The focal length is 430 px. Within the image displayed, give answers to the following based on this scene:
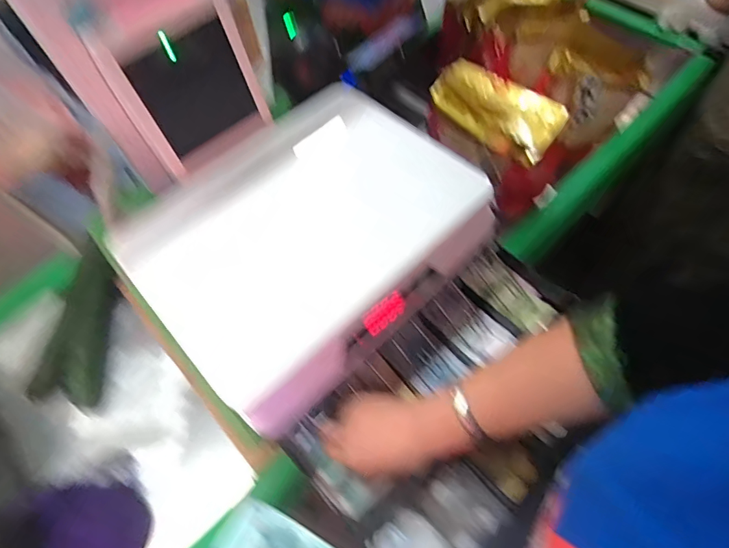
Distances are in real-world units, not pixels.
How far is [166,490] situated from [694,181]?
1.123 metres

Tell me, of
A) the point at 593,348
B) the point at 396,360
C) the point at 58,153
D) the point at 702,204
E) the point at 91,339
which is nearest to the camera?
the point at 593,348

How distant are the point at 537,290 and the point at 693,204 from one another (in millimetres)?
579

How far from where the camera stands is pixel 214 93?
1.684ft

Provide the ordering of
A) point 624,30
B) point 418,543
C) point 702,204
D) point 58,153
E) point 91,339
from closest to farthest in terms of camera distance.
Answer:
point 418,543, point 91,339, point 58,153, point 702,204, point 624,30

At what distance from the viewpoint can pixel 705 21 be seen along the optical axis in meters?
0.877

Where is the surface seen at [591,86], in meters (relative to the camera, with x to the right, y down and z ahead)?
(0.387, -0.321, 0.743)

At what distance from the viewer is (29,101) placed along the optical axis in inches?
29.58

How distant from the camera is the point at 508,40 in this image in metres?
0.866

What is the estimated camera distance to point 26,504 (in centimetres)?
55.6

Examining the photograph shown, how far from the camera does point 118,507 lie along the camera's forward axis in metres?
0.552

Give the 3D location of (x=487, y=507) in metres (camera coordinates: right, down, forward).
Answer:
(0.133, 0.253, 0.471)

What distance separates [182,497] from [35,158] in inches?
24.72

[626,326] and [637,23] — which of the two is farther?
[626,326]

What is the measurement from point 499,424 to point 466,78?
50.2 centimetres

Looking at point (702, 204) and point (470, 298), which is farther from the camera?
point (702, 204)

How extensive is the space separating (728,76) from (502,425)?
2.693ft

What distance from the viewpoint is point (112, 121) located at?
479mm

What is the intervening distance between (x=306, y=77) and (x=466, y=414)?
485 millimetres

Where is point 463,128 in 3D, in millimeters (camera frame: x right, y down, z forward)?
(147, -216, 646)

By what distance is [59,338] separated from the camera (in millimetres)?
628

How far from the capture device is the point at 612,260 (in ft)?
3.575

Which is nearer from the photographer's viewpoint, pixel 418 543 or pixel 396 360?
pixel 418 543
